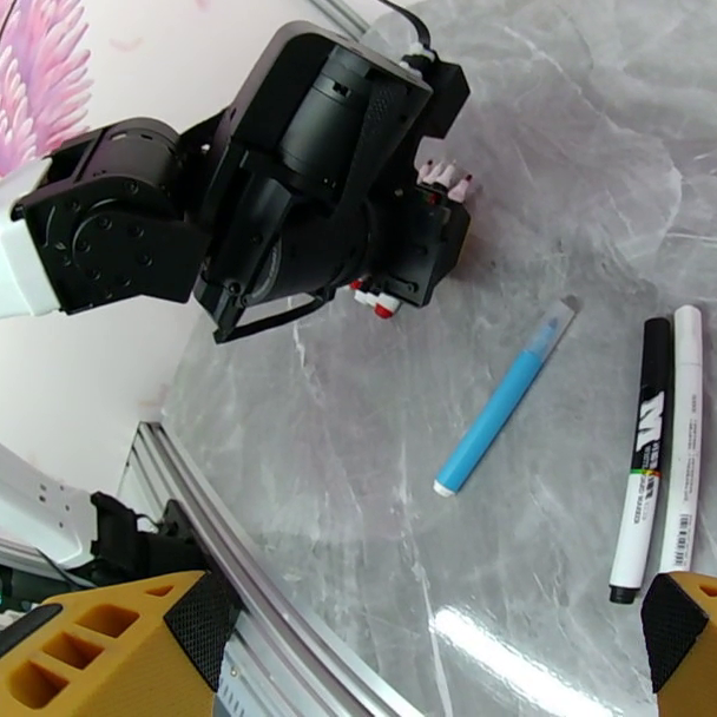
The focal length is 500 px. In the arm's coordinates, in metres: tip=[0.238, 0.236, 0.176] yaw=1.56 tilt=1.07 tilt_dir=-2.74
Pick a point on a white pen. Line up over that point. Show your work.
White pen: pixel (686, 407)
Spot straight below the gripper: (632, 583)
Offset right in the image ≈ 0.037 m
Offset up in the image ≈ 0.079 m
Image right, in the arm's axes = (cos(yaw), sin(yaw)) = (cos(1.56), sin(1.56)) = (0.011, 1.000)
Image up, in the arm's axes = (-sin(yaw), cos(yaw)) = (-1.000, 0.011)
Move = offset right × image right + offset up × image up = 0.037 × (0.011, 1.000) + 0.079 × (-1.000, 0.011) = (-0.079, 0.038) m
Target = tip + move = (0.238, 0.236) + (-0.079, 0.038) = (0.159, 0.274) m
Distance to move = √((-0.079)² + 0.038²) = 0.088 m
Lined up to begin with (within 0.02 m)? 0.088 ≥ 0.02, so no
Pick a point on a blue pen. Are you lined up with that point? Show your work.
Blue pen: pixel (559, 317)
Spot straight below the gripper: (632, 583)
Offset right in the image ≈ -0.026 m
Offset up in the image ≈ 0.153 m
Image right, in the arm's axes = (cos(yaw), sin(yaw)) = (cos(1.56), sin(1.56)) = (0.011, 1.000)
Image up, in the arm's axes = (-sin(yaw), cos(yaw)) = (-1.000, 0.011)
Move = offset right × image right + offset up × image up = -0.026 × (0.011, 1.000) + 0.153 × (-1.000, 0.011) = (-0.153, -0.024) m
Target = tip + move = (0.238, 0.236) + (-0.153, -0.024) = (0.085, 0.212) m
Distance to move = √((-0.153)² + (-0.024)²) = 0.155 m
Lined up (within 0.02 m)? 0.155 ≥ 0.02, so no
